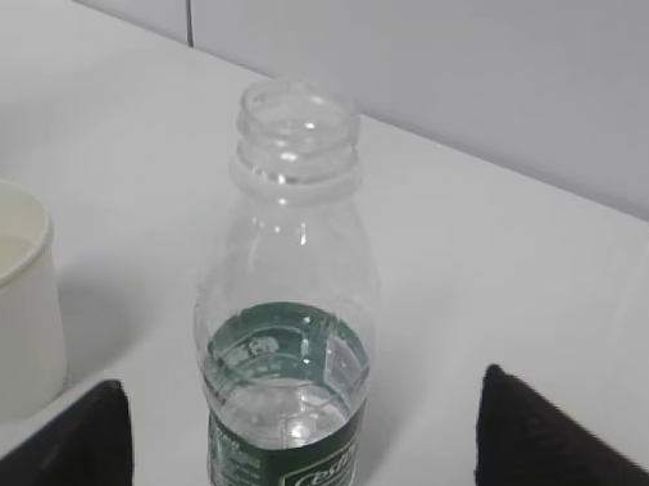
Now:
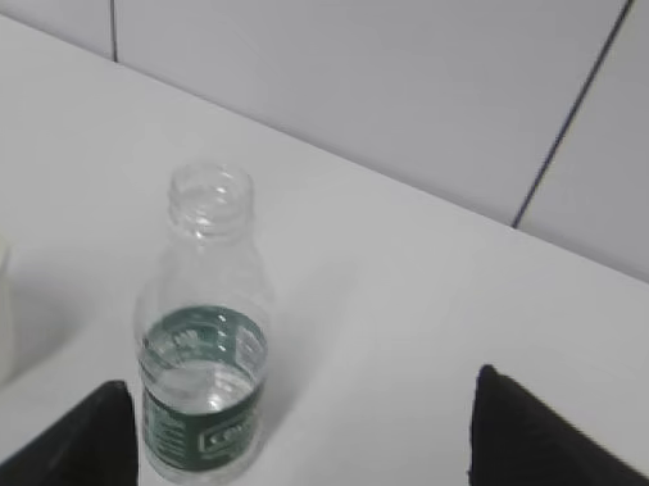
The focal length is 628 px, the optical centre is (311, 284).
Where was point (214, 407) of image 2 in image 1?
[297, 440]
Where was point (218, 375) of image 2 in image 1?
[303, 397]
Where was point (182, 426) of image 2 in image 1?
[257, 464]
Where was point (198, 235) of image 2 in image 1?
[280, 180]
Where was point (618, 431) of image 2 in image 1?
out of view
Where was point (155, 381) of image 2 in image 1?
[223, 402]
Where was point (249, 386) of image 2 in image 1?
[341, 415]
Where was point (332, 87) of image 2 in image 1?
[435, 67]
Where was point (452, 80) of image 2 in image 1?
[585, 46]
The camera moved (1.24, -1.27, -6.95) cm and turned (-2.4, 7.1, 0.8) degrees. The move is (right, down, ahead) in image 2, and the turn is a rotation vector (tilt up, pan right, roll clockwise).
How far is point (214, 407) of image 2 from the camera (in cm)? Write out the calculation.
Same point in image 1: (297, 440)
Lens distortion: small
With the camera's turn undone = (297, 440) rotated by (2.4, -7.1, -0.8) degrees = (221, 414)
Parallax in x = 221 - 214 = 7 px, too small to triangulate
Depth ≈ 26.6 cm
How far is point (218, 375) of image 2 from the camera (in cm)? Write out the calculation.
Same point in image 1: (303, 397)
Lens distortion: small
With the camera's turn undone = (303, 397) rotated by (2.4, -7.1, -0.8) degrees = (226, 372)
Parallax in x = 226 - 218 = 8 px, too small to triangulate
Depth ≈ 26.1 cm
